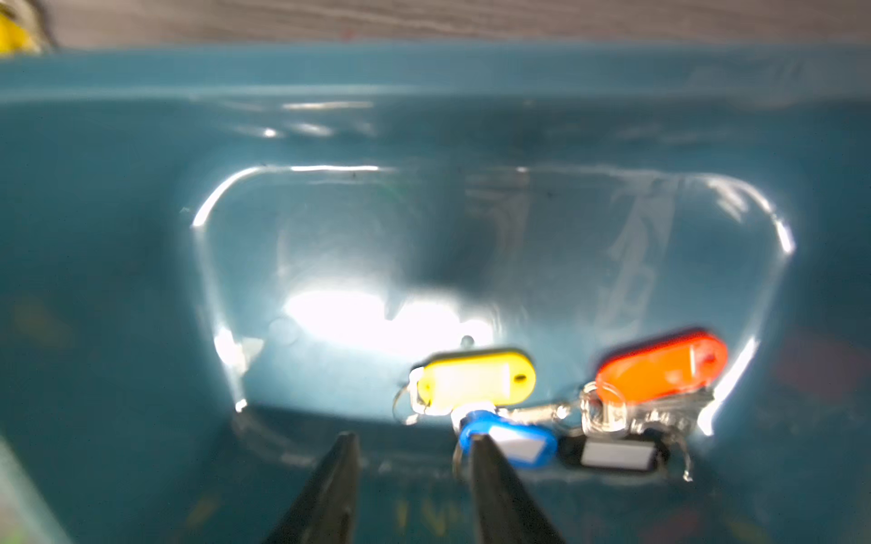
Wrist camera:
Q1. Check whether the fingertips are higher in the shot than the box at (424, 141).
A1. no

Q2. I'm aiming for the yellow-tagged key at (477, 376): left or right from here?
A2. right

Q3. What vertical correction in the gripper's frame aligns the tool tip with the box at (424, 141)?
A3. up: 7.9cm

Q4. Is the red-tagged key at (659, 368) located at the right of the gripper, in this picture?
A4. yes

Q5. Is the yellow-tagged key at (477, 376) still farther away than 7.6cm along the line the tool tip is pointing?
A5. no

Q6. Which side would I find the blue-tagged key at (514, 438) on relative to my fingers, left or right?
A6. right

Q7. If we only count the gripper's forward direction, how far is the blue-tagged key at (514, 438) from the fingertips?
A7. 3.1cm

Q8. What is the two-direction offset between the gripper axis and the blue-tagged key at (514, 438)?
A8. right: 4.1cm; down: 3.8cm

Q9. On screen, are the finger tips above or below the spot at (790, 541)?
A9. above

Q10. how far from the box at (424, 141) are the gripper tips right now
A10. 9.1cm

